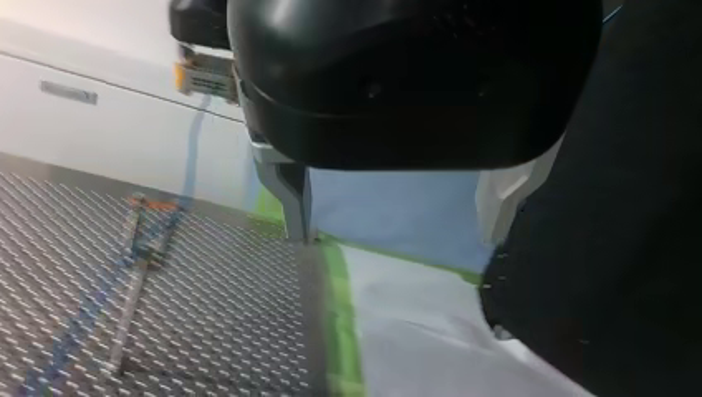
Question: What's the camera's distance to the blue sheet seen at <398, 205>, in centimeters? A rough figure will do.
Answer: 108 centimeters

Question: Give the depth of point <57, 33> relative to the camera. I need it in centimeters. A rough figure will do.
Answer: 124 centimeters

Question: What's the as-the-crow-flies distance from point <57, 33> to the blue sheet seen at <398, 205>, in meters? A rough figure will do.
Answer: 0.94 meters

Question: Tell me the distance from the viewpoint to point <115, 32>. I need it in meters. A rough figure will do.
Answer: 1.25 meters

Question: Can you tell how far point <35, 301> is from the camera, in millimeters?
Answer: 478 millimeters

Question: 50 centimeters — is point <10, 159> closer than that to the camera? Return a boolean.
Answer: false

